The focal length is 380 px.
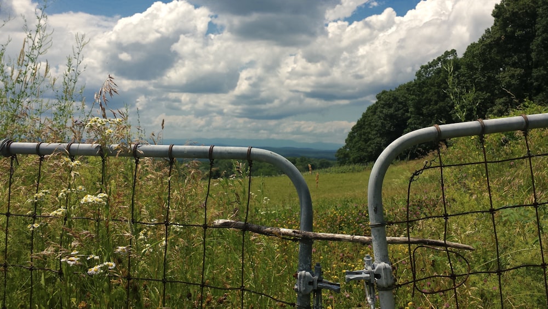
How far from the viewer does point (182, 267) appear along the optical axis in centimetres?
276

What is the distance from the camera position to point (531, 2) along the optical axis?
81.0 feet

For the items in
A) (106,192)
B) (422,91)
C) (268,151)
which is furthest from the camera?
(422,91)

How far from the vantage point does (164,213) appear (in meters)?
2.69

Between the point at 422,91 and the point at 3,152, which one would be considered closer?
the point at 3,152

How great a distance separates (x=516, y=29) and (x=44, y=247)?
30761 millimetres

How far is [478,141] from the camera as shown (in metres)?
6.98

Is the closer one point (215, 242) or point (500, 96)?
point (215, 242)

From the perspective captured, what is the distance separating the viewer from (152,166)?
274 cm

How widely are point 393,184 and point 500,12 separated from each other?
20.9m

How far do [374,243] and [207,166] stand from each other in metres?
1.33

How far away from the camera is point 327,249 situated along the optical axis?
495 centimetres

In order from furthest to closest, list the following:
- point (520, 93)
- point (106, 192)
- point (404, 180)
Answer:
point (520, 93), point (404, 180), point (106, 192)

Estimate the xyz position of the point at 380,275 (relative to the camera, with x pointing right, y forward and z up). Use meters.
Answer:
(0.54, 1.90, -0.61)

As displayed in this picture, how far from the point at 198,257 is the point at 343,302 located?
1.43 metres

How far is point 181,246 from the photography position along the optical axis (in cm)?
301

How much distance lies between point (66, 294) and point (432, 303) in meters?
3.01

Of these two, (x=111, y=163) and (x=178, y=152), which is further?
(x=111, y=163)

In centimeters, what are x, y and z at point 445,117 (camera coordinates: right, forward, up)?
(1670, 3675, 363)

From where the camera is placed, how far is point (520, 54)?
85.4 feet

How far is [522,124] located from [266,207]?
16.0 ft

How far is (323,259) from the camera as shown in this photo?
437cm

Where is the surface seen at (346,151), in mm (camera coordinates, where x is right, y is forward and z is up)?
(9751, 50625, 368)
